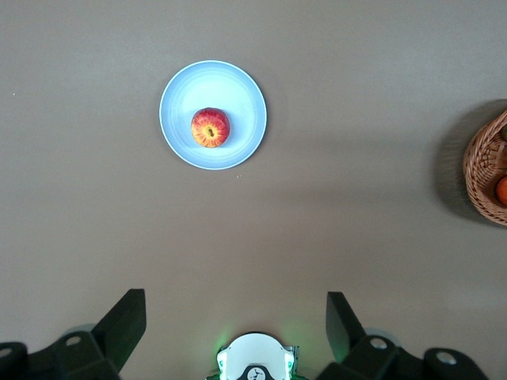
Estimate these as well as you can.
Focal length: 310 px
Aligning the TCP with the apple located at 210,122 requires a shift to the left.
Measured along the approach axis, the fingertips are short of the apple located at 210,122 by 38 cm.
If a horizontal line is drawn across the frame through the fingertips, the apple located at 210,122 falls above it.
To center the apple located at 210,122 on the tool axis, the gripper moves 7 cm left and 15 cm up.
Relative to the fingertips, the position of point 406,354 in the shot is lower.
